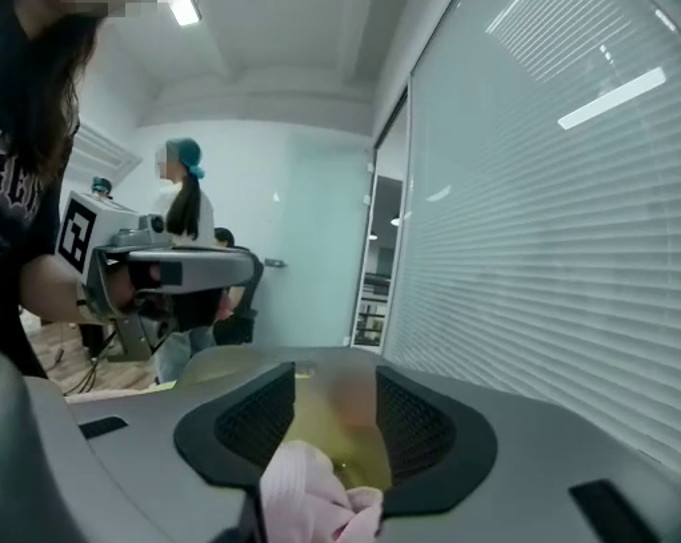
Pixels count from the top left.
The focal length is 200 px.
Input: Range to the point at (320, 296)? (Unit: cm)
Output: 193.9 centimeters
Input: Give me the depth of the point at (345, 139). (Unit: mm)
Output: 1860 millimeters
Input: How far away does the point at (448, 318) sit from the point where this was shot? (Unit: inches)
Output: 23.0 inches
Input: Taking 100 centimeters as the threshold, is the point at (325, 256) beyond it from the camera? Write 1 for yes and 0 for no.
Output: 1
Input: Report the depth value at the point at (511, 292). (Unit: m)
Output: 0.370 meters
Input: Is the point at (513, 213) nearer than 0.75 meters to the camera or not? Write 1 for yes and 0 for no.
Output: 1
